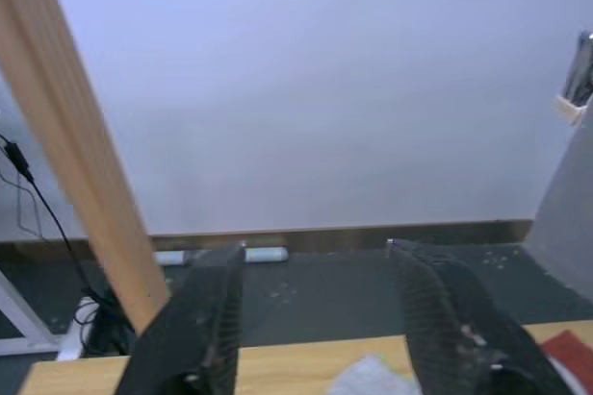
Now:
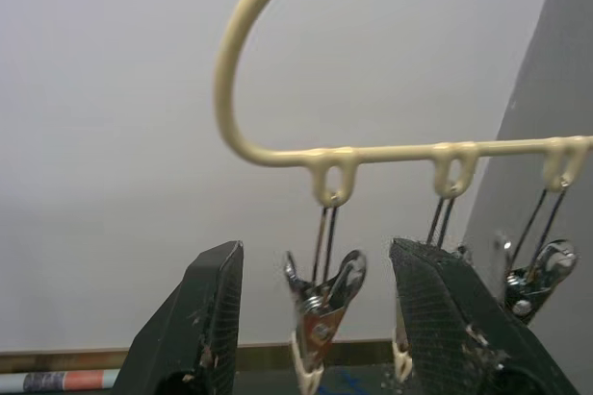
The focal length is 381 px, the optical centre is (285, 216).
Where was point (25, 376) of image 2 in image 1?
[183, 253]
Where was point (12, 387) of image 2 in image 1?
[175, 261]
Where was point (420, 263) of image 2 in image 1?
on the gripper
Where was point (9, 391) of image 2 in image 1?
[173, 264]
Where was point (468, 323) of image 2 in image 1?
on the gripper
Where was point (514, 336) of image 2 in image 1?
on the gripper
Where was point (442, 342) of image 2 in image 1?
on the gripper
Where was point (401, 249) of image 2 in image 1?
on the gripper
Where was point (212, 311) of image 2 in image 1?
on the gripper
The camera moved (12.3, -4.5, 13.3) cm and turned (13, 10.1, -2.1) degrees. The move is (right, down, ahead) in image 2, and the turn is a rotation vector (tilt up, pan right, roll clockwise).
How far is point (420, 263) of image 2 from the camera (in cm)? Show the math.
In image 1: it moves with the camera, so can't triangulate
Depth by eye: about 8.4 cm
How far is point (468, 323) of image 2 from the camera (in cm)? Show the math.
In image 1: it moves with the camera, so can't triangulate
Depth by eye: about 6.5 cm
